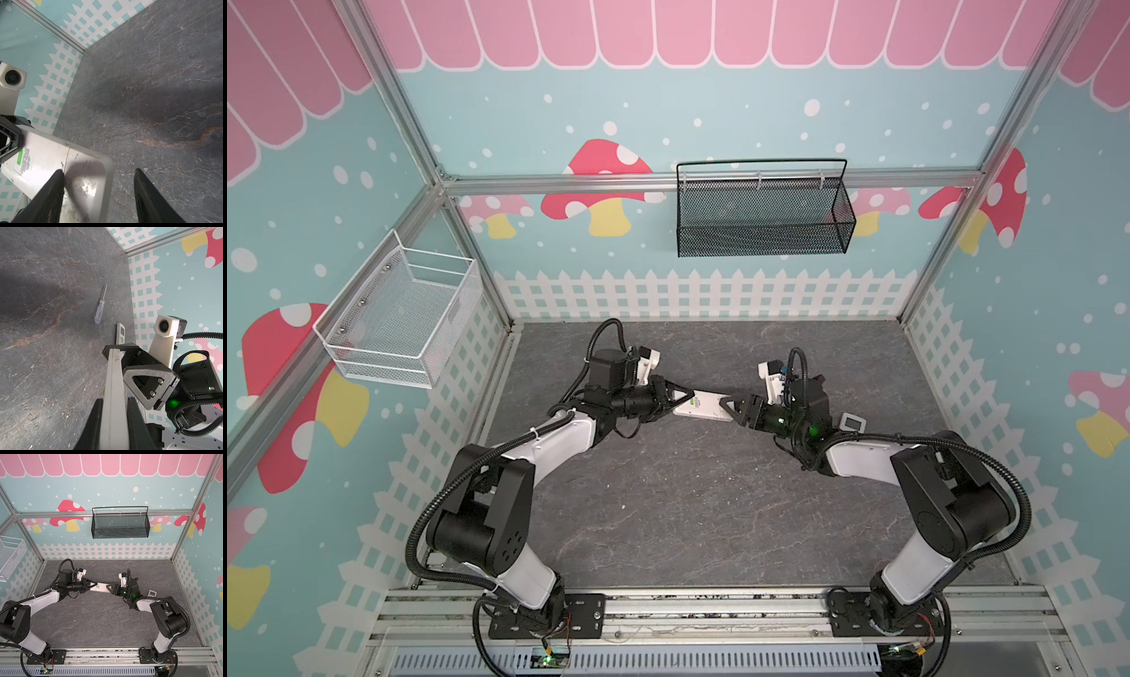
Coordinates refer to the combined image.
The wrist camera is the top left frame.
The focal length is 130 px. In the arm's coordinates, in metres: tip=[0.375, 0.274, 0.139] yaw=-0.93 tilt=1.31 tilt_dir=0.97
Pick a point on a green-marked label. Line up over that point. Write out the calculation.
Green-marked label: pixel (23, 162)
Going straight down, the gripper lands at: (98, 177)
Offset right in the image ≈ -0.071 m
Offset up in the image ≈ 0.020 m
Image right, in the arm's axes = (cos(yaw), sin(yaw)) = (cos(-0.93), sin(-0.93)) = (0.598, -0.802)
Image up, in the arm's axes = (-sin(yaw), cos(yaw)) = (0.802, 0.598)
Move = offset right × image right + offset up × image up = -0.071 × (0.598, -0.802) + 0.020 × (0.802, 0.598) = (-0.026, 0.069) m
Goal = tip + move = (0.375, 0.274) + (-0.026, 0.069) = (0.349, 0.343) m
Distance to move = √((-0.026)² + 0.069²) = 0.074 m
Already lined up (within 0.02 m)? 0.074 ≥ 0.02, so no
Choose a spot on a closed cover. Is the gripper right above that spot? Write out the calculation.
Closed cover: pixel (88, 173)
Going straight down, the gripper lands at: (98, 177)
Offset right in the image ≈ 0.002 m
Offset up in the image ≈ 0.001 m
Image right, in the arm's axes = (cos(yaw), sin(yaw)) = (cos(-0.93), sin(-0.93)) = (0.598, -0.802)
Image up, in the arm's axes = (-sin(yaw), cos(yaw)) = (0.802, 0.598)
Move = offset right × image right + offset up × image up = 0.002 × (0.598, -0.802) + 0.001 × (0.802, 0.598) = (0.002, -0.001) m
Goal = tip + move = (0.375, 0.274) + (0.002, -0.001) = (0.377, 0.273) m
Distance to move = √(0.002² + (-0.001)²) = 0.002 m
Lined up (within 0.02 m)? 0.002 < 0.02, so yes
